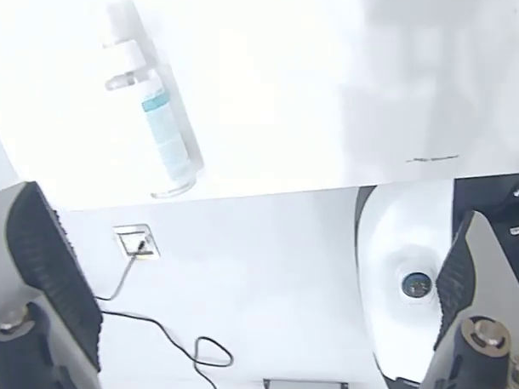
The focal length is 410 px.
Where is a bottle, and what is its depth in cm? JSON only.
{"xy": [128, 69], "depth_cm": 27.8}
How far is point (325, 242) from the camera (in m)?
1.078
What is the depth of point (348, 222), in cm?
103.9
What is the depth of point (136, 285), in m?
1.267
